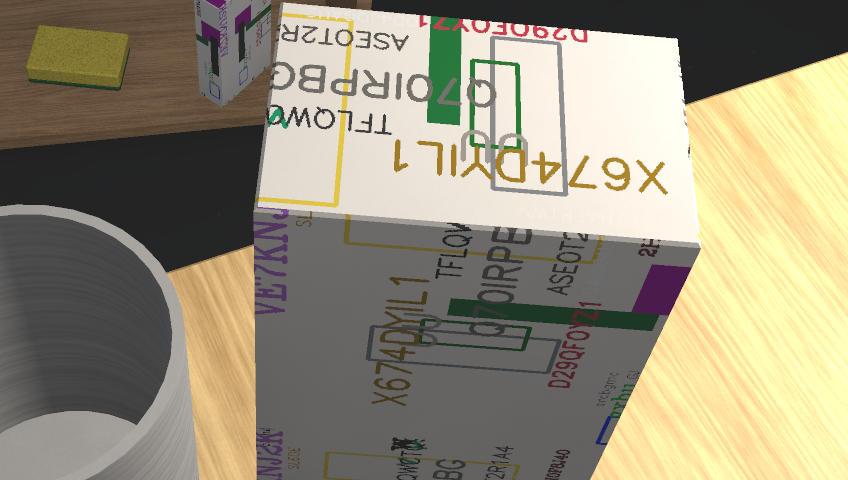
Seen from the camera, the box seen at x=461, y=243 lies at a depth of two hundred eighty-one millimetres.
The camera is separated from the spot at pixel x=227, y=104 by one thousand six hundred forty-eight millimetres.
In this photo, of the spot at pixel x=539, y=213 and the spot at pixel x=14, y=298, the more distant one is the spot at pixel x=14, y=298.
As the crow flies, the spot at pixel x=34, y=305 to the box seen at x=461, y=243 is one hundred forty-two millimetres.
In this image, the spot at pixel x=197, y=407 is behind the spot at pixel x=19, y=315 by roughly fifty-nine millimetres.
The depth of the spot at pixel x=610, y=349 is three hundred fifteen millimetres.
